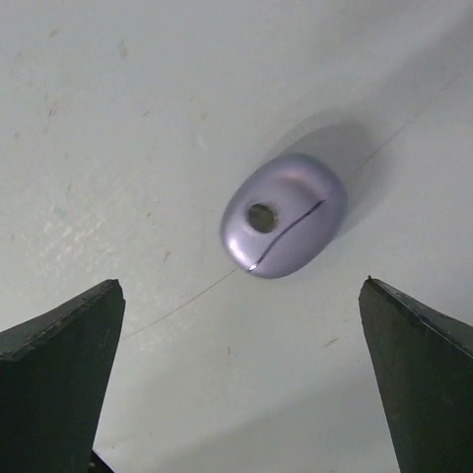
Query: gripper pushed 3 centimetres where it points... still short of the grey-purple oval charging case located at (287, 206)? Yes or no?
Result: yes
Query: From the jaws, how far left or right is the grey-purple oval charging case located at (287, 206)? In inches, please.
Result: right by 0.8 inches
